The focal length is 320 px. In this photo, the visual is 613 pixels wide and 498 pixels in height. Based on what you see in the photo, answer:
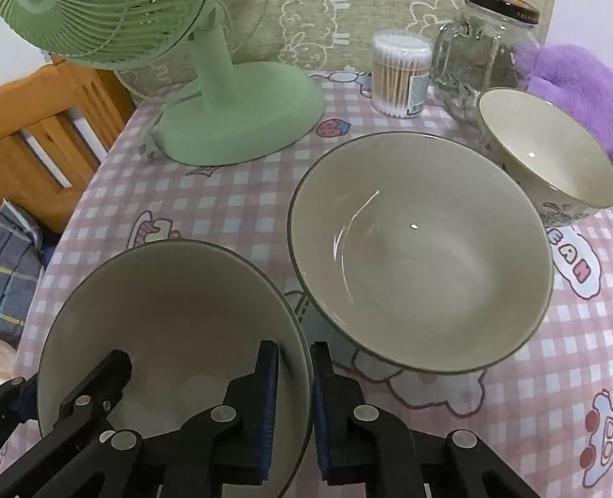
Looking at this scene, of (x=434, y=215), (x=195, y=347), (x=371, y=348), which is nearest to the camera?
(x=371, y=348)

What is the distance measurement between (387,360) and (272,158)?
0.661 feet

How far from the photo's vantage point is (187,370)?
0.471 feet

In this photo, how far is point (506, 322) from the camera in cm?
12.0

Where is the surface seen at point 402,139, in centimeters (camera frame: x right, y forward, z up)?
(5.2, 16.1, 6.0)

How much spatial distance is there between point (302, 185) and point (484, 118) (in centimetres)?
13.8

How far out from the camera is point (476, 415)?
14.4 cm

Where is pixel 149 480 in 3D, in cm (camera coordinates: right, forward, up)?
(-3.9, 5.7, -5.7)

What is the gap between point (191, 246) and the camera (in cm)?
12.6

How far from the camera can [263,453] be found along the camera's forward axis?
63 millimetres

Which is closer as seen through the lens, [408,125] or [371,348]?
[371,348]

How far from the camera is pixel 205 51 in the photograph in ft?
0.754

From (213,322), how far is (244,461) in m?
0.086

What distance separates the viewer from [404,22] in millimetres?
279

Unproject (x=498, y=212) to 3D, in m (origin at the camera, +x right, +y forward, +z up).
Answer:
(0.101, 0.146, 0.021)

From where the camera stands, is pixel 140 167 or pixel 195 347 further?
pixel 140 167

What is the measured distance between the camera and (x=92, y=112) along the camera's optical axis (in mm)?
356

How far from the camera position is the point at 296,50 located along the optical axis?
0.327m

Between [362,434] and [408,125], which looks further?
[408,125]

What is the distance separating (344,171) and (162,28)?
0.138 m

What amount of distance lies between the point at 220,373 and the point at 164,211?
15.0cm

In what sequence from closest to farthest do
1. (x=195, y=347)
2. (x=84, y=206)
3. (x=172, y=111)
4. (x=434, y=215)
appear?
(x=195, y=347), (x=434, y=215), (x=84, y=206), (x=172, y=111)

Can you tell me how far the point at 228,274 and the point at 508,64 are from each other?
0.938 ft
